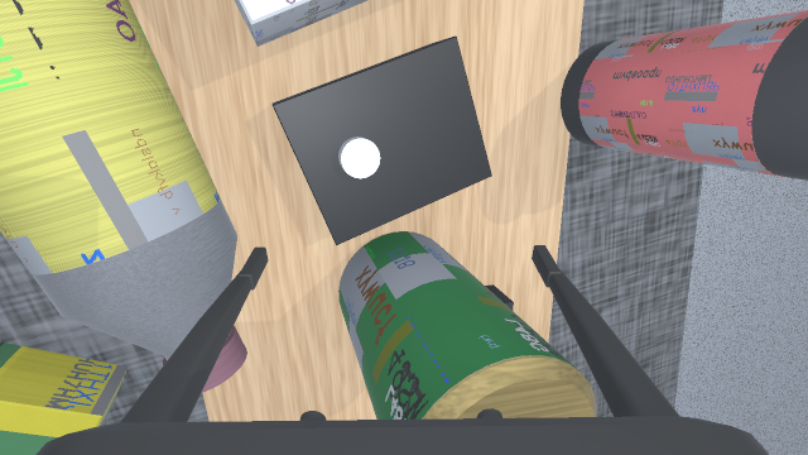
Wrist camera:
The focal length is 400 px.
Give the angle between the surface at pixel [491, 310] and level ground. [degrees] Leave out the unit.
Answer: 90
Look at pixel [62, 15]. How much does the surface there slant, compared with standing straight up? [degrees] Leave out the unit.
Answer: 51
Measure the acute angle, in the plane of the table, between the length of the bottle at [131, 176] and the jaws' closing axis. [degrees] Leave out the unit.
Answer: 75
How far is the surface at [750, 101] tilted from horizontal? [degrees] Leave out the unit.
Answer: 89
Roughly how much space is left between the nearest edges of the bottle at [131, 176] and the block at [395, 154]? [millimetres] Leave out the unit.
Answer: 31
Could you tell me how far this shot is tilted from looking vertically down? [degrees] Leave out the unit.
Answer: 25
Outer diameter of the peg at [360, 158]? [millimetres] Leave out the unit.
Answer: 16
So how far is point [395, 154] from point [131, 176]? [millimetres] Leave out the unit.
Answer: 97
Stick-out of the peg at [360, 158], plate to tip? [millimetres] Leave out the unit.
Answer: 7
